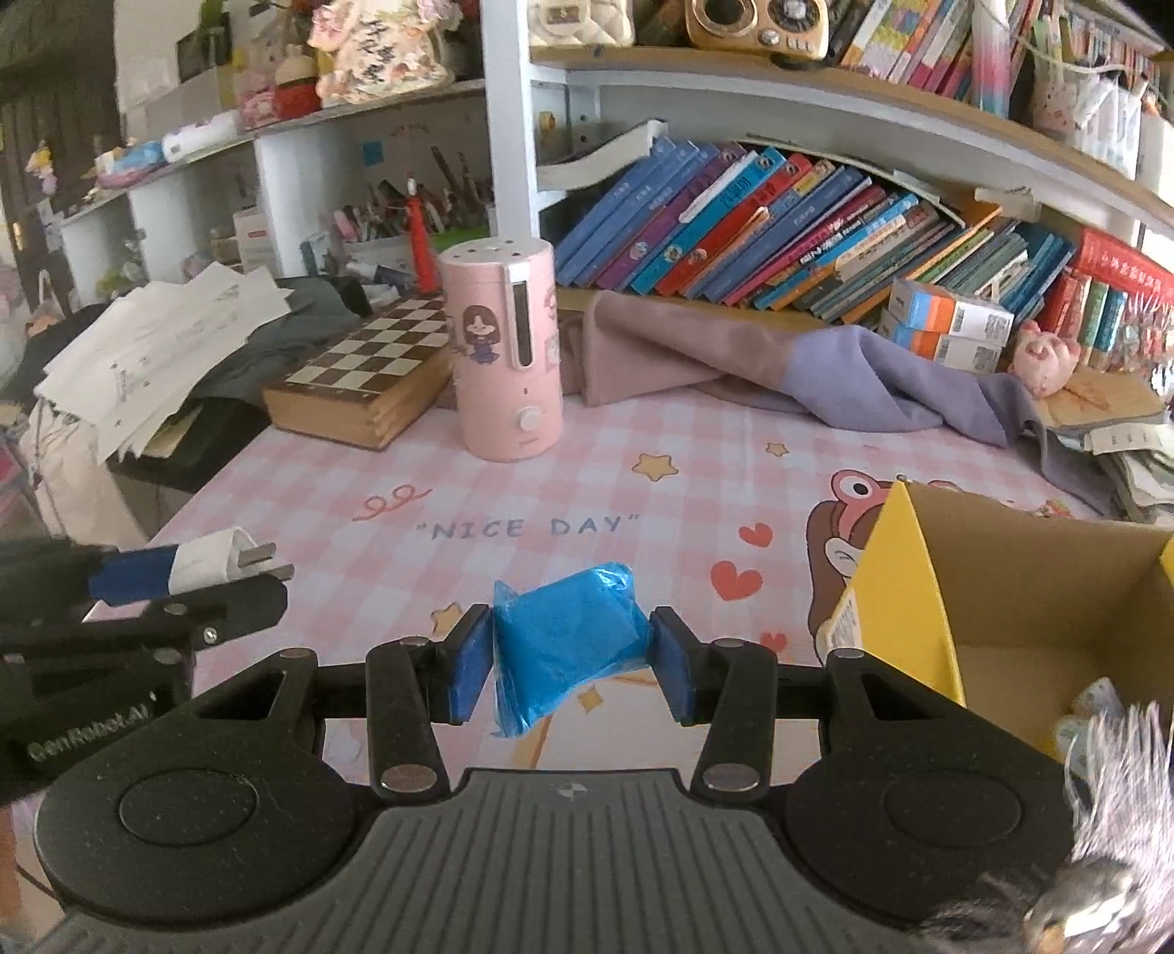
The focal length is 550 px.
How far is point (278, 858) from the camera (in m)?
0.039
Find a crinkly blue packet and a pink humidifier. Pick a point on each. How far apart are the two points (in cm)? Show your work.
Crinkly blue packet: at (566, 646), depth ≈ 12.7 cm
Pink humidifier: at (507, 353), depth ≈ 38.1 cm
Gap across the image ≈ 14.1 cm
Depth gap = 38.1 − 12.7 = 25.4 cm
Total distance = √(gap across the image² + depth gap²) = √(14.1² + 25.4²) = 29.1 cm
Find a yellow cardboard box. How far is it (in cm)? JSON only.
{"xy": [903, 588], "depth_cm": 20.2}
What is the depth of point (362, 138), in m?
0.770
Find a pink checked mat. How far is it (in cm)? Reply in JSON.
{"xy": [588, 485], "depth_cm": 41.7}
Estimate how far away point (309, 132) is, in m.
0.658
